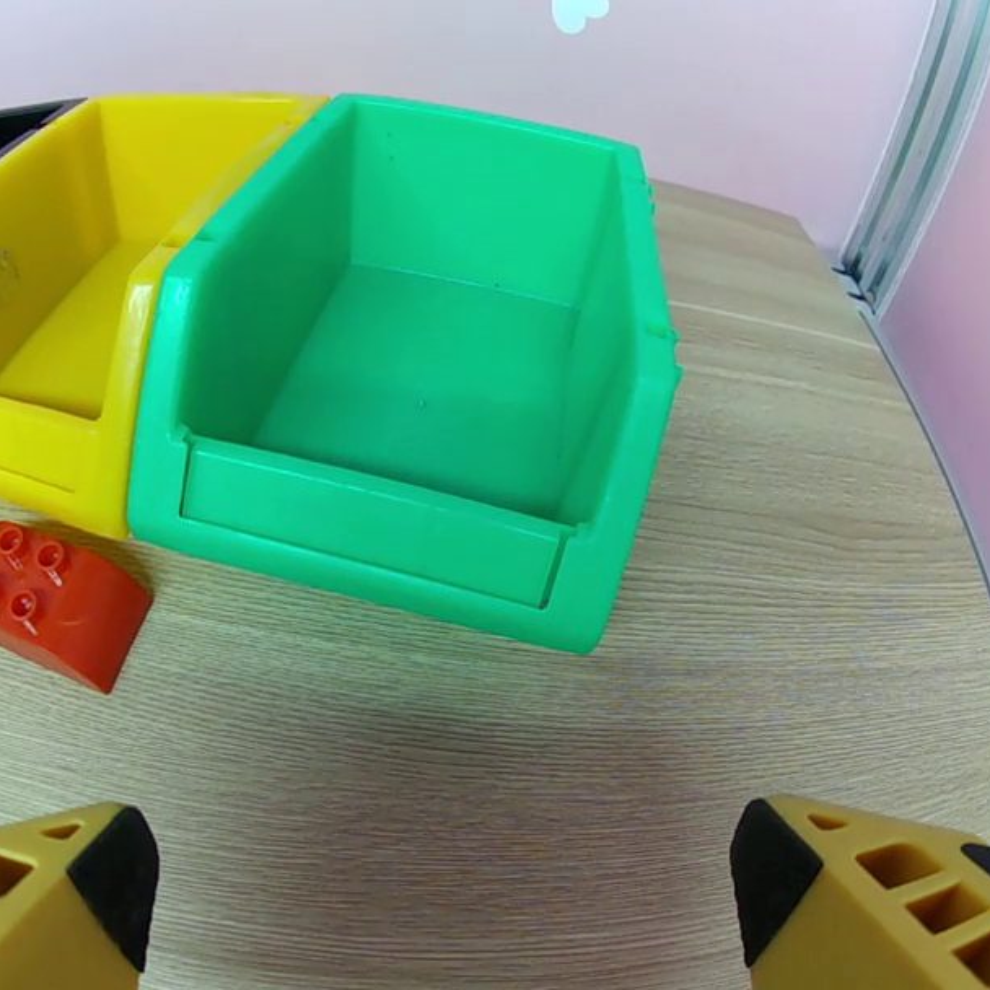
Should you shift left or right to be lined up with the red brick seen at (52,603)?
Left.
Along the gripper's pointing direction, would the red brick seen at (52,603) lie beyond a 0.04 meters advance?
Yes.
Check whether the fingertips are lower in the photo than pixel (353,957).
No.
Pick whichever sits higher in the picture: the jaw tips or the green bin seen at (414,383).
The green bin seen at (414,383).
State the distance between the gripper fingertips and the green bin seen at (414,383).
17.9 centimeters.
